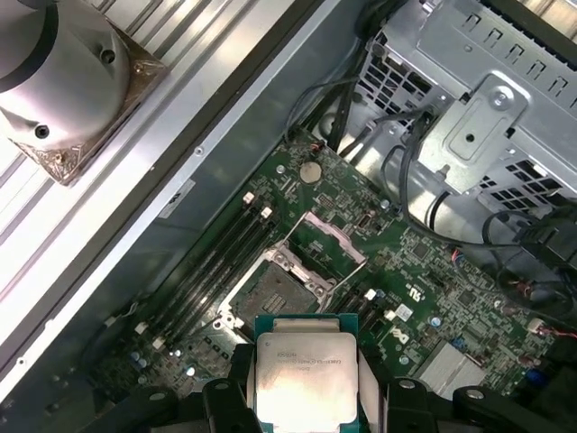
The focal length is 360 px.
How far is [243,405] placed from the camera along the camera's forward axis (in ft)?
0.320

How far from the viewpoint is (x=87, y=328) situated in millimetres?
251

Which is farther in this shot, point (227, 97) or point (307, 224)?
point (307, 224)

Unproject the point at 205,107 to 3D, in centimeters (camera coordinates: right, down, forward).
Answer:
(-4.2, -5.8, 18.3)

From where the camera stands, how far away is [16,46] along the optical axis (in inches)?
9.91

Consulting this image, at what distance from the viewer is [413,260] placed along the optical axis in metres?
0.324

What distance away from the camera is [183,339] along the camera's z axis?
32.1 cm

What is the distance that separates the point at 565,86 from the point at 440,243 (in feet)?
0.488

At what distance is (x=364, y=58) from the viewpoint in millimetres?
296

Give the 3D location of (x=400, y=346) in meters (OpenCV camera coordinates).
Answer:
(0.102, 0.113, 0.318)

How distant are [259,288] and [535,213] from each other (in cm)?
24.9

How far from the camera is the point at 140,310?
0.319 meters

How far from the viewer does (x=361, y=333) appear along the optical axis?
31.4 cm

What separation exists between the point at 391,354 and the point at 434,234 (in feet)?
0.372

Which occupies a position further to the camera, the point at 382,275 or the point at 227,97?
the point at 382,275

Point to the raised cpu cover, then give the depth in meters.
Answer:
(338, 236), 0.326 meters

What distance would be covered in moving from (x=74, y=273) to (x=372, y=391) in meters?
0.151

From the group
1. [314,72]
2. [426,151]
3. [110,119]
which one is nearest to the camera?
[426,151]
